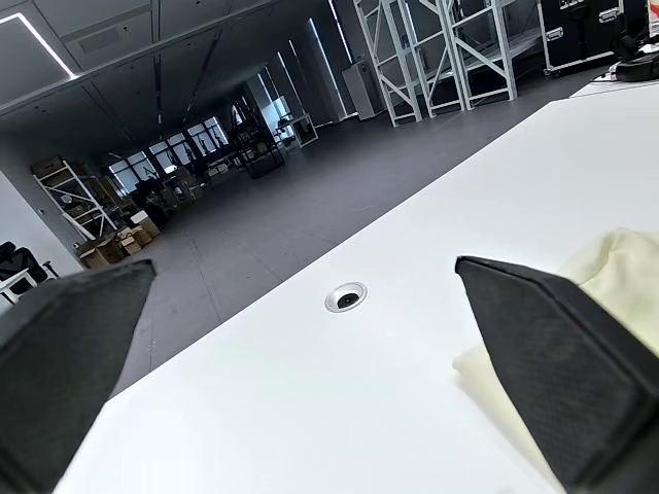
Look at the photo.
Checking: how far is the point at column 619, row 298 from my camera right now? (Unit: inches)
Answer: Approximately 11 inches.
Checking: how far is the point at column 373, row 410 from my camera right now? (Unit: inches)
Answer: Approximately 12 inches.
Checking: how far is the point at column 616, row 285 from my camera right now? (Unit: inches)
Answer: Approximately 11 inches.
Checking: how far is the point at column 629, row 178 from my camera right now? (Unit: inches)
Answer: Approximately 17 inches.
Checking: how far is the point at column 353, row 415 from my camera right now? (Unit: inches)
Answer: Approximately 12 inches.
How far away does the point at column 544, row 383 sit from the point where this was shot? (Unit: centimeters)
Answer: Its depth is about 6 centimeters.
